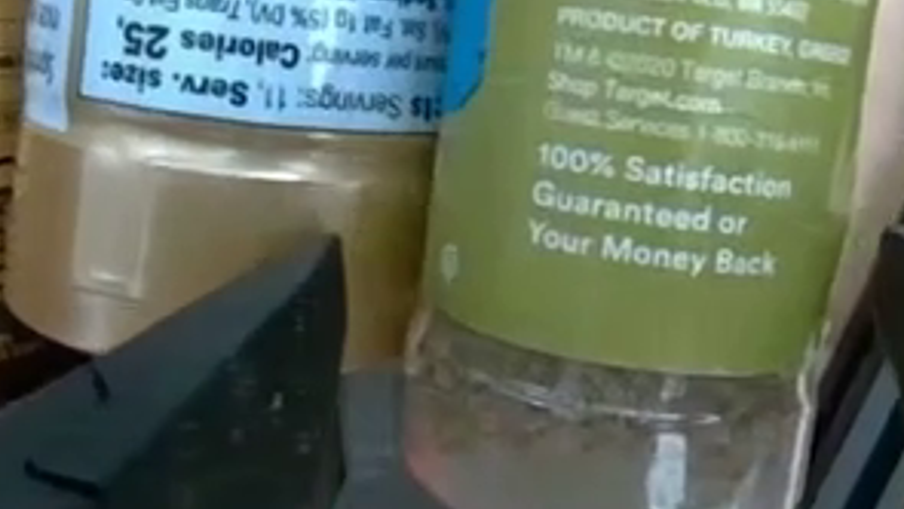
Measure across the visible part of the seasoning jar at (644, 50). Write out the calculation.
Physical size ≈ 4.0 cm
Edges: (453, 26), (863, 78)
Apparent size = √((863 − 453)² + (78 − 26)²) = 413 px
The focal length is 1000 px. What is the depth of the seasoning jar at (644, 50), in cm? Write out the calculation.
Distance from the camera = focal length × physical size / apparent size = 1000 × 4.0 / 413 = 9.7 cm
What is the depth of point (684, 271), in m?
0.088
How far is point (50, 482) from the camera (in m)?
0.058
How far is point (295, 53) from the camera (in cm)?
10.3
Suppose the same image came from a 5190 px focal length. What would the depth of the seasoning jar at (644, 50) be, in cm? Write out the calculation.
Distance from the camera = focal length × physical size / apparent size = 5190 × 4.0 / 413 = 50.3 cm
